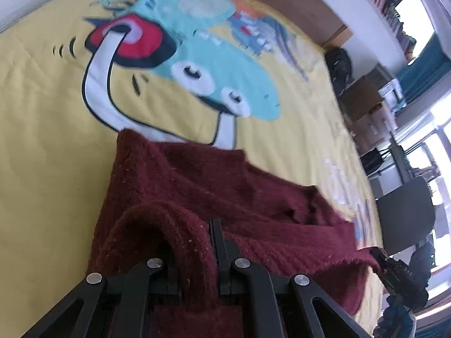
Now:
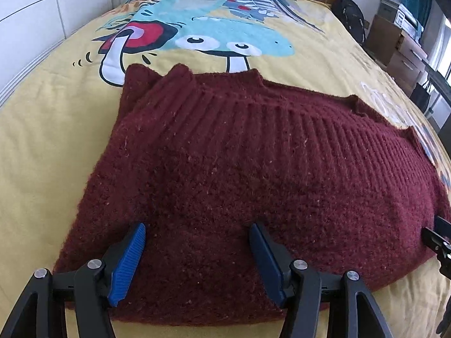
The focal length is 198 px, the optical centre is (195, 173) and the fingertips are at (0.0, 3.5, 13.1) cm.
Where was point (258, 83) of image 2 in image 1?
[241, 167]
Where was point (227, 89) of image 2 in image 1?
[214, 173]
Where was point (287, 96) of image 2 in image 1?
[261, 187]
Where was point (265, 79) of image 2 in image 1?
[248, 161]
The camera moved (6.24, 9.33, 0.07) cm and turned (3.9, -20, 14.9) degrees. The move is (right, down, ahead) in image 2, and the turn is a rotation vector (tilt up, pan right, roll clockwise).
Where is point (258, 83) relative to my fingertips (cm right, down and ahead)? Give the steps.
Match in image 1: (241, 167)
Lens distortion: too large to triangulate
Estimated depth ≈ 21.1 cm
Right of the camera ≈ 7.6 cm
Down from the camera ≈ -10.9 cm
Offset = (right, down, depth) - fingertips = (7.6, -10.9, 21.1) - (0.0, 3.5, 13.1) = (7.6, -14.4, 8.0) cm
Would the fingertips close on that exact spot? no
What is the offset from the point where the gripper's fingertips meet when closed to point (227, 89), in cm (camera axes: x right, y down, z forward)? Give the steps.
Match in image 1: (214, 173)
Lens distortion: too large to triangulate
Estimated depth ≈ 19.6 cm
Right of the camera ≈ 3.4 cm
Down from the camera ≈ -9.1 cm
Offset = (right, down, depth) - fingertips = (3.4, -9.1, 19.6) - (0.0, 3.5, 13.1) = (3.4, -12.6, 6.5) cm
Would the fingertips close on that exact spot? no
